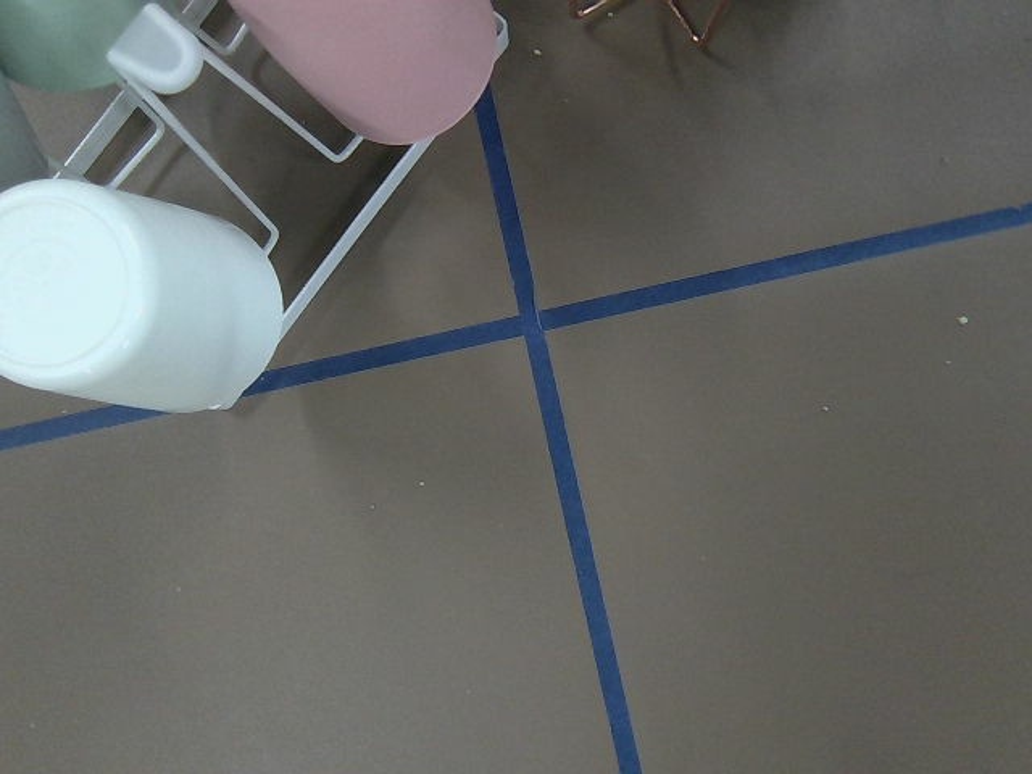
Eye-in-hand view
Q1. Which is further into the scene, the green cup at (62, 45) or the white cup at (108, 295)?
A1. The green cup

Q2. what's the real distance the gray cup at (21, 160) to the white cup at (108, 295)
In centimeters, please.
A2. Roughly 12.7 centimetres

